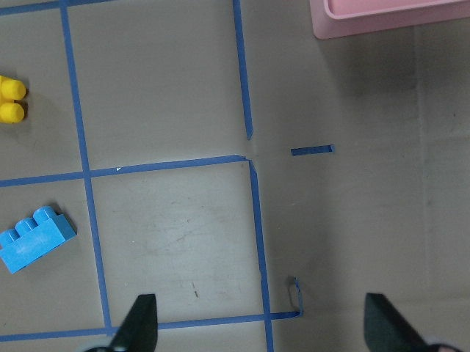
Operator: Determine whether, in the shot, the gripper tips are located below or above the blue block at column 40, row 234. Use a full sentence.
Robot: The gripper tips appear below the blue block at column 40, row 234 in the shot.
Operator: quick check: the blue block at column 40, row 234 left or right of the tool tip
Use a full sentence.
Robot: With respect to the fingers, the blue block at column 40, row 234 is located on the left.
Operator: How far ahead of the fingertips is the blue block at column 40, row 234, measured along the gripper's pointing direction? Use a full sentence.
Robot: Looking down the gripper's axis, the fingertips are behind the blue block at column 40, row 234 by 0.304 metres.
